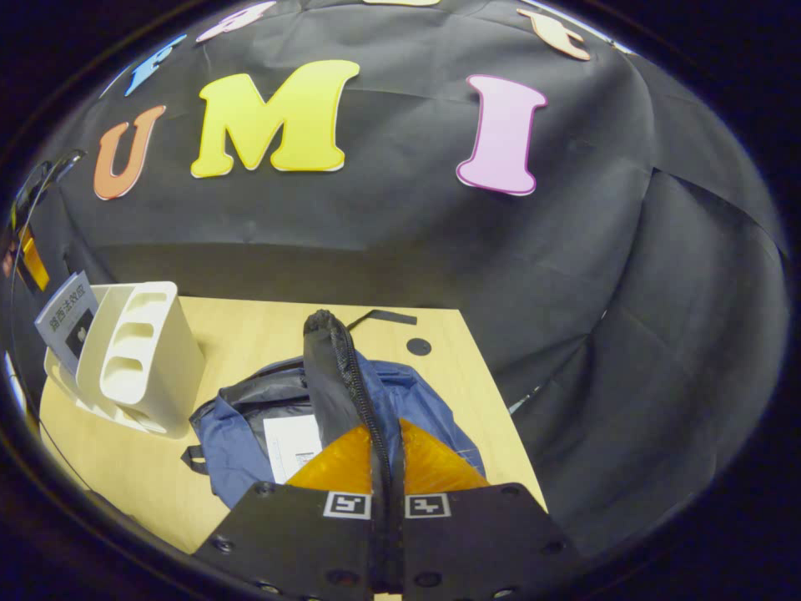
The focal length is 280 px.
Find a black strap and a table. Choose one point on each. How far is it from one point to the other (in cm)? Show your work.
Black strap: at (400, 319), depth ~ 66.7 cm
Table: at (248, 334), depth ~ 56.6 cm
Gap across the image ~ 34.7 cm
Depth gap = 66.7 - 56.6 = 10.1 cm
Distance = sqrt(gap across the image**2 + depth gap**2) = sqrt(34.7**2 + 10.1**2) = 36.1 cm
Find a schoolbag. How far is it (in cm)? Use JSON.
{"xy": [231, 435], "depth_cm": 31.4}
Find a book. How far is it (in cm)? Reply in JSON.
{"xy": [294, 446], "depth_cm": 33.0}
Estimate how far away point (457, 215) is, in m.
0.506
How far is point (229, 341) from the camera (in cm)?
53.8
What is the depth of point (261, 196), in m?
0.473
